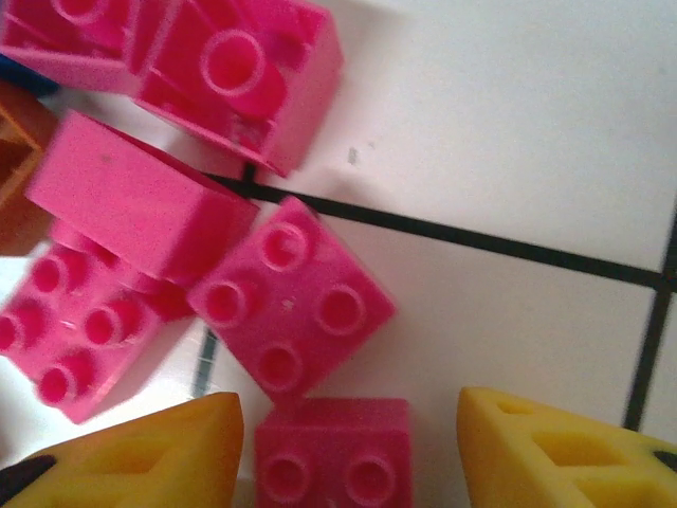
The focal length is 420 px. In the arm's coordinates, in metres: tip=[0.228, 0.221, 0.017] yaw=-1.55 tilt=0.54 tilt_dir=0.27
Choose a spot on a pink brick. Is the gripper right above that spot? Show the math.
Pink brick: pixel (332, 452)
Where the gripper would land: (347, 412)
Gap right in the image ~ -0.001 m
Gap up in the image ~ -0.003 m
Image right, in the arm's axes = (cos(yaw), sin(yaw)) = (cos(-1.55), sin(-1.55)) = (0.021, -1.000)
Image up, in the arm's axes = (-sin(yaw), cos(yaw)) = (1.000, 0.021)
Move = gap right * image right + gap up * image up = -0.001 * (0.021, -1.000) + (-0.003) * (1.000, 0.021) = (-0.003, 0.001) m
Goal = tip + move = (0.228, 0.221) + (-0.003, 0.001) = (0.225, 0.222) m
Length of the move = sqrt((-0.003)**2 + 0.001**2) = 0.003 m
Lined up (within 0.02 m)? 0.003 < 0.02, so yes
